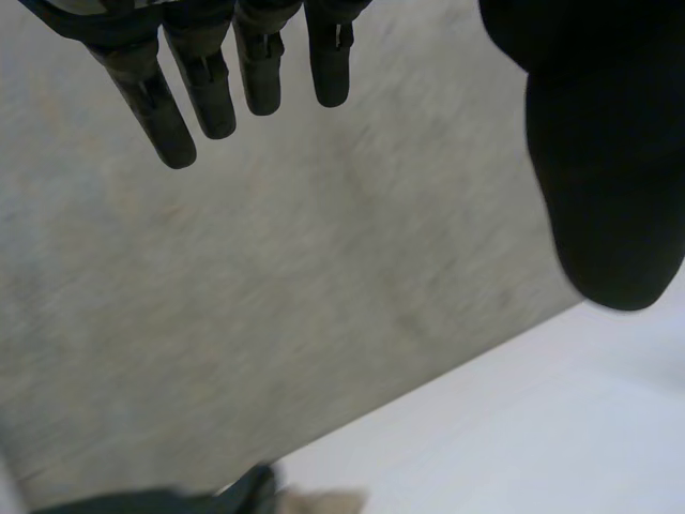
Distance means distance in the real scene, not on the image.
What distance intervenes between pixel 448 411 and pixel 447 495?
164 millimetres

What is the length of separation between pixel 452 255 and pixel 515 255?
0.121m

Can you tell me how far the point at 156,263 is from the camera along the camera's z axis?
59.8 centimetres

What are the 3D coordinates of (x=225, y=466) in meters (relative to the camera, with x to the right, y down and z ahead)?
(-0.174, 0.303, 0.615)

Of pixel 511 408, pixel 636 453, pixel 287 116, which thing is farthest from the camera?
pixel 287 116

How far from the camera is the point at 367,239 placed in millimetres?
669

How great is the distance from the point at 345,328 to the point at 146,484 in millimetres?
360

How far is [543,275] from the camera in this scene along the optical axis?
2.433 feet

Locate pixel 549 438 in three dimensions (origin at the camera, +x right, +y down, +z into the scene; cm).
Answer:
(20.9, 18.1, 42.3)

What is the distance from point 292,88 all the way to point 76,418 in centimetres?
56.8

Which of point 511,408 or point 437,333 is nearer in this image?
point 511,408

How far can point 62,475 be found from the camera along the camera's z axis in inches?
22.35

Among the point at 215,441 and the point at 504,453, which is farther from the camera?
the point at 215,441

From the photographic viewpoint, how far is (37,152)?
56.7 centimetres

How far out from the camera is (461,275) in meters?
0.706

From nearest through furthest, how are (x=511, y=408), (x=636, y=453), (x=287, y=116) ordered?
(x=636, y=453), (x=511, y=408), (x=287, y=116)

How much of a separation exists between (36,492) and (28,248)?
0.325m

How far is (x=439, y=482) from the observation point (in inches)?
16.79

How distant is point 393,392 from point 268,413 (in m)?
0.199

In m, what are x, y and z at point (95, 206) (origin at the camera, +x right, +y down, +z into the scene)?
(-0.345, -0.076, 0.581)

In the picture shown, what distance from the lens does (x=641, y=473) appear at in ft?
1.109

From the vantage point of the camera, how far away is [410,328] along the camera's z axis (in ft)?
2.244
